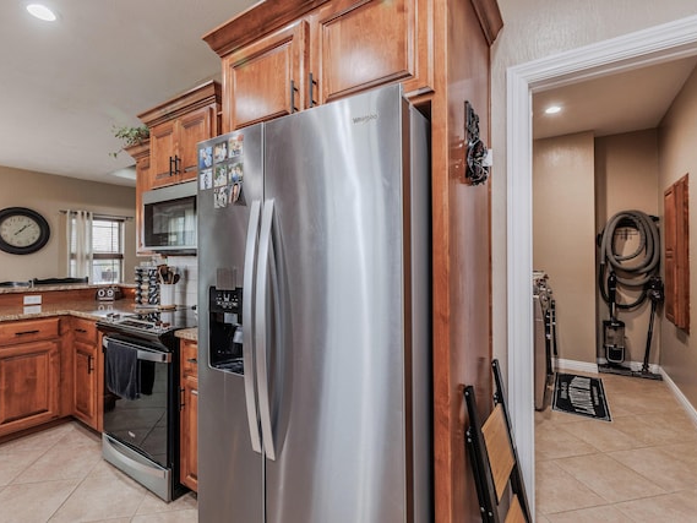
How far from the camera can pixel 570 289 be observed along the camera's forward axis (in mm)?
4510

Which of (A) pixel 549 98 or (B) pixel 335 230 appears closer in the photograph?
(B) pixel 335 230

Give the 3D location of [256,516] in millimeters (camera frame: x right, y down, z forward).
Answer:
(-341, 943, 1351)

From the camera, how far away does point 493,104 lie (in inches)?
69.1

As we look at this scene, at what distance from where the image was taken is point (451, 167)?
1208 millimetres

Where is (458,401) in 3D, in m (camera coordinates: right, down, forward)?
(0.37, 0.47, 1.23)

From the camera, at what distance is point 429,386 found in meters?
1.21

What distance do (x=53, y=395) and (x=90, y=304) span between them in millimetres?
800

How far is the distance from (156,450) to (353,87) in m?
2.13

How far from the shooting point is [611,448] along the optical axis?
2.57m

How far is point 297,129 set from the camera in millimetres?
1243

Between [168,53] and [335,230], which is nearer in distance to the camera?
[335,230]

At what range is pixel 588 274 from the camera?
4.41m

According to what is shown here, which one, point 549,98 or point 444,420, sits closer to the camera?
point 444,420

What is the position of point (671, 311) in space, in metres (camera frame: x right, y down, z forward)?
(3.20, 0.50, 3.70)

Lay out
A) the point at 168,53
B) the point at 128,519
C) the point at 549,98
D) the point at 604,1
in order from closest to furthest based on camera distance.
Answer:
1. the point at 604,1
2. the point at 128,519
3. the point at 168,53
4. the point at 549,98

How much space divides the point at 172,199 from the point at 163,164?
382mm

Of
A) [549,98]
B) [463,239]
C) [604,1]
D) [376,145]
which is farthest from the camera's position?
[549,98]

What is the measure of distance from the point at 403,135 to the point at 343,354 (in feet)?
2.25

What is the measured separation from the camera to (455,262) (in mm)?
1196

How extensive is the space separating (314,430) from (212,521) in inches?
30.2

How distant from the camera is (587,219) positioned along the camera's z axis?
4.38 m

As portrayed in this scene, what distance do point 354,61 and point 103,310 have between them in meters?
2.70
